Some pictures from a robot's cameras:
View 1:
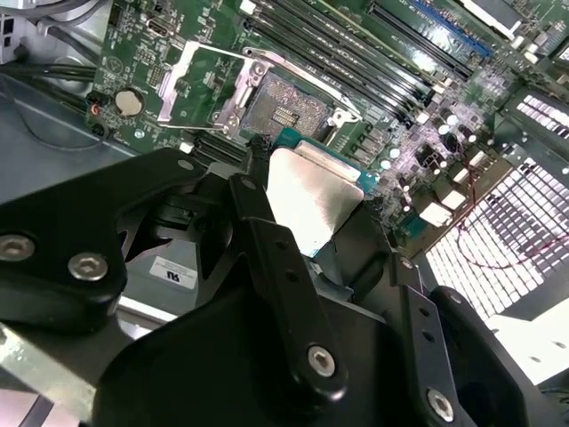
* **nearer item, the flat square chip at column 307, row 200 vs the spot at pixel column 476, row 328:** the spot at pixel column 476, row 328
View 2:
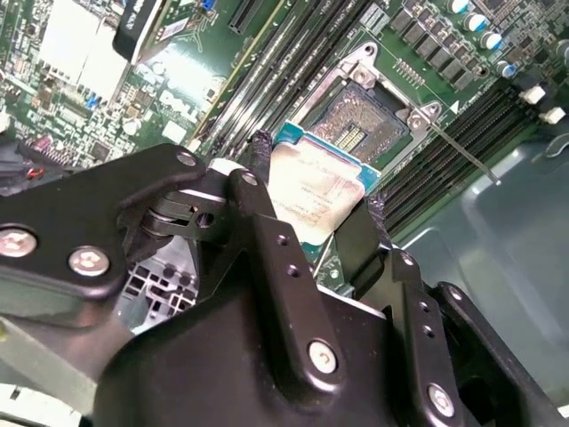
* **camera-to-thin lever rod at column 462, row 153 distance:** 9.2 in
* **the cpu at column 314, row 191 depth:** 5.8 in
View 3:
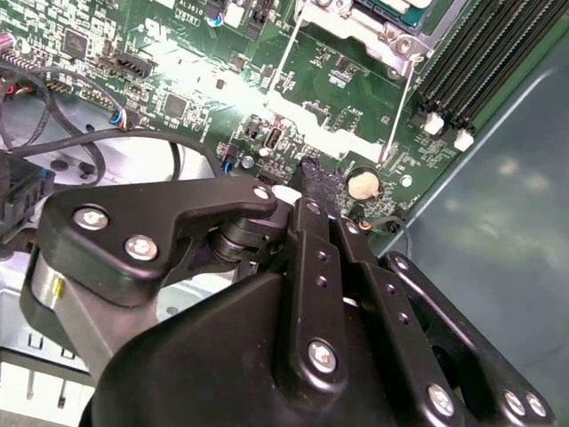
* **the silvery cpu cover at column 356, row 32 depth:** 6.7 in
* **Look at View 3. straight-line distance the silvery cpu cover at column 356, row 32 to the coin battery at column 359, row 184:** 3.4 in
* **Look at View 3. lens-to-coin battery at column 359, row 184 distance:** 8.7 in
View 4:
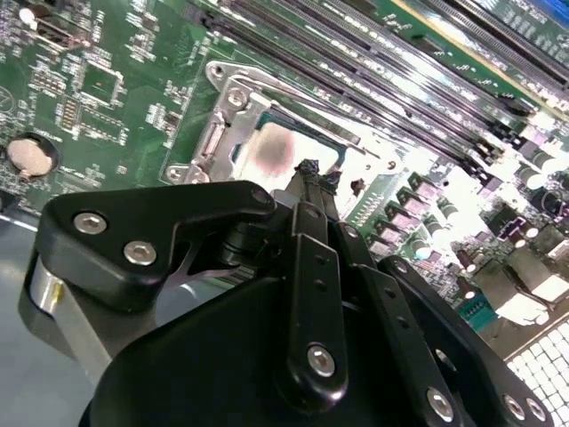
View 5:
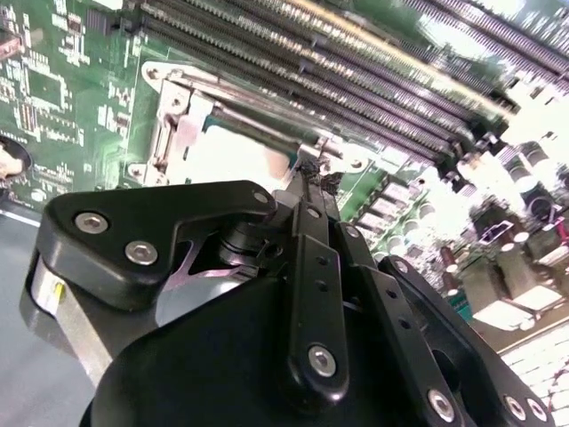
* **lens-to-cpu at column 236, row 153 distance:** 6.1 in
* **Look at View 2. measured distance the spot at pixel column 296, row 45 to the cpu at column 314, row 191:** 4.0 in
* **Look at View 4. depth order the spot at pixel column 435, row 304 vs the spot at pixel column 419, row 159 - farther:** the spot at pixel column 419, row 159
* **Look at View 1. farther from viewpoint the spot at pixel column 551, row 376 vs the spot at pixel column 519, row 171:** the spot at pixel column 551, row 376
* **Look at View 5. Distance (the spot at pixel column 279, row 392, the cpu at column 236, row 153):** 4.4 in
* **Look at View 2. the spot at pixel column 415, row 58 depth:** 8.0 in
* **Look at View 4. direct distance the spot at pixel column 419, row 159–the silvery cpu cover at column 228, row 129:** 3.7 in
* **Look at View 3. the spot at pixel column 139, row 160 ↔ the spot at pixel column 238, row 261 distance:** 6.4 in
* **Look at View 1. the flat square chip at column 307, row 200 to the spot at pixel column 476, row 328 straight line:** 3.0 in
